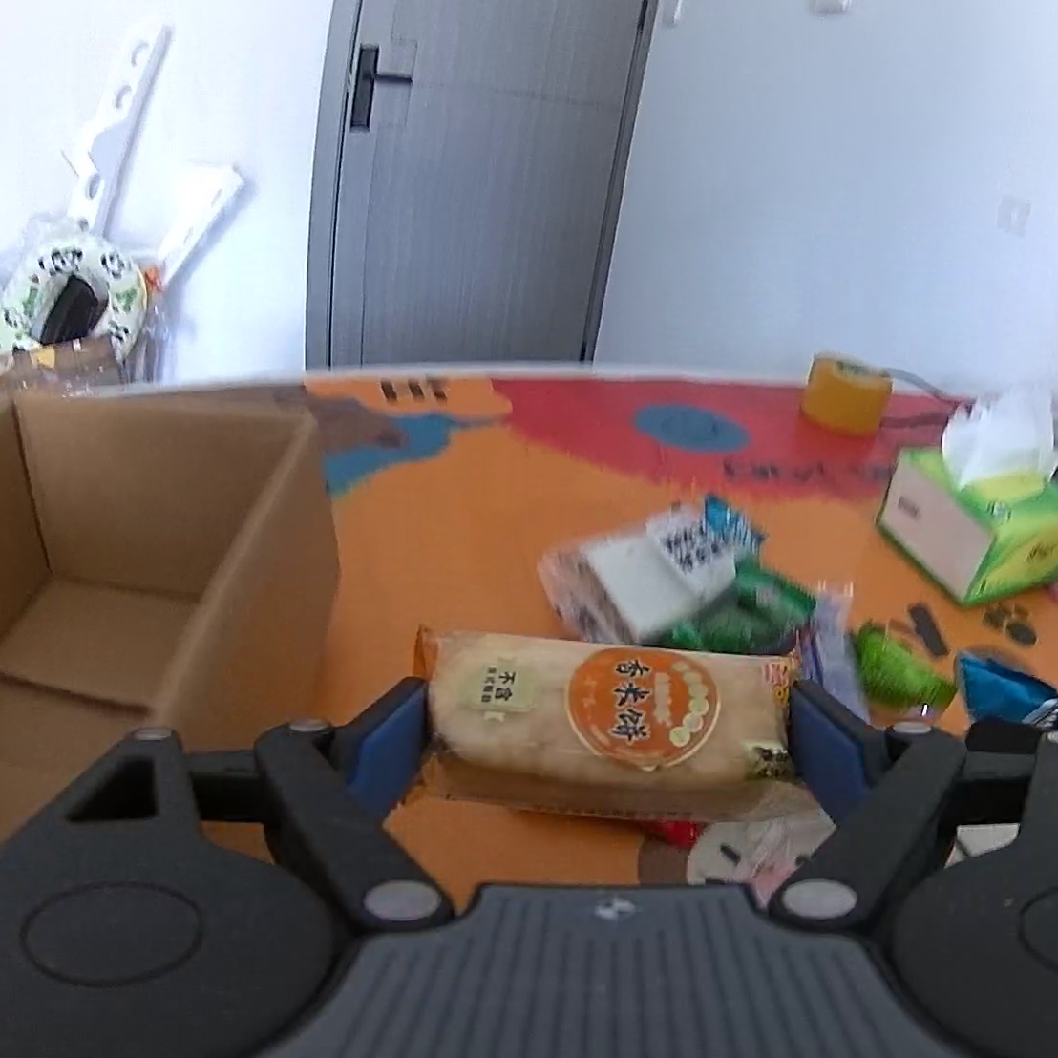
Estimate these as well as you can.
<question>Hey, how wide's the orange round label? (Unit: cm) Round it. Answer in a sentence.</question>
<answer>The orange round label is approximately 3 cm in width.</answer>
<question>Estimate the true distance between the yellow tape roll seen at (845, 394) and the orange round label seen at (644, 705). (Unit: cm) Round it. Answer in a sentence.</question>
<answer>The yellow tape roll seen at (845, 394) and the orange round label seen at (644, 705) sit about 54 cm from each other.</answer>
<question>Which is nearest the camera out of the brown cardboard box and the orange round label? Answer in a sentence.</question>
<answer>In the comparison between the brown cardboard box and the orange round label, the closer to the camera is the orange round label.</answer>
